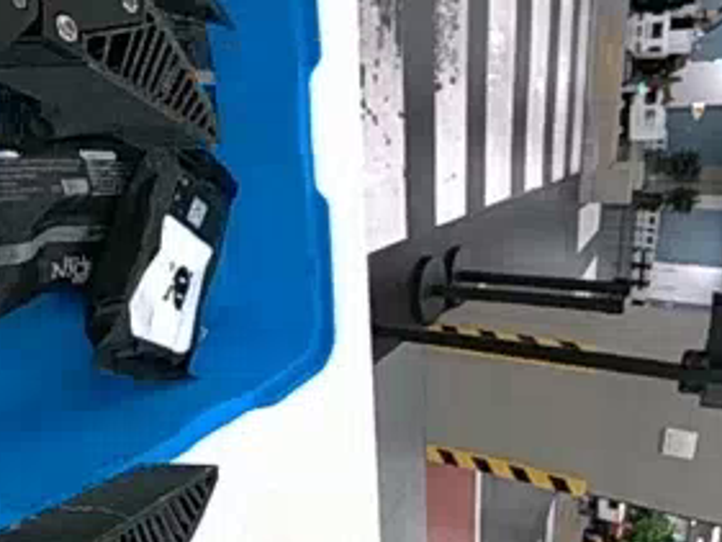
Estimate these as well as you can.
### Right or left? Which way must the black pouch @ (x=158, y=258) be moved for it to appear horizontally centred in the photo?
right

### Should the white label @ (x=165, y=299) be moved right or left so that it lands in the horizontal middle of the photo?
right

